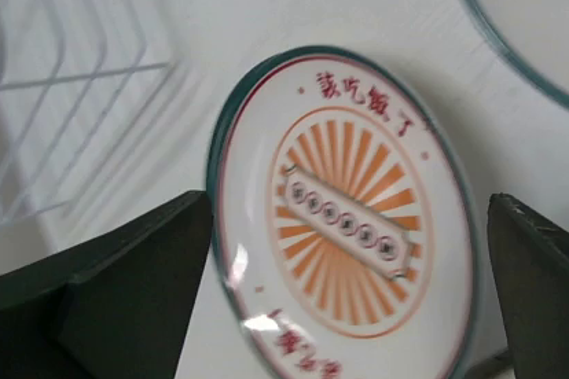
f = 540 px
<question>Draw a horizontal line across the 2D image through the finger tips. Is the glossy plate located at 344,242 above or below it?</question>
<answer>below</answer>
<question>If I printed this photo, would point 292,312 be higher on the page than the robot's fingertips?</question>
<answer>no</answer>
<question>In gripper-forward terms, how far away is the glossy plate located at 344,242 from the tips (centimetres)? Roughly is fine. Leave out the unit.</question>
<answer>6</answer>
